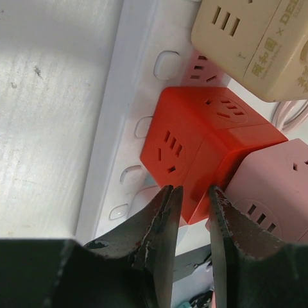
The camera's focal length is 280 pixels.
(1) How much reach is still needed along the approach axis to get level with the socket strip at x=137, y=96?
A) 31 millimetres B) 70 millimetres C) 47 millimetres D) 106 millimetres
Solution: C) 47 millimetres
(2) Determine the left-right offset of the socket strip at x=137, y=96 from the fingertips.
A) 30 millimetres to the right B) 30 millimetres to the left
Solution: B) 30 millimetres to the left
